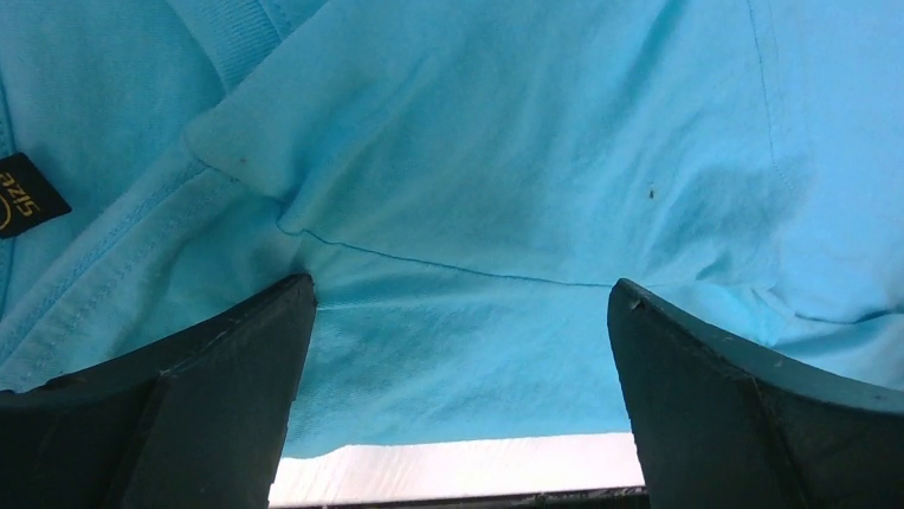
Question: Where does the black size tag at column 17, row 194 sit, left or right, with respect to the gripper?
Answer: left

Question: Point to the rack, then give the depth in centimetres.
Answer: I can't tell, because I don't see any rack.

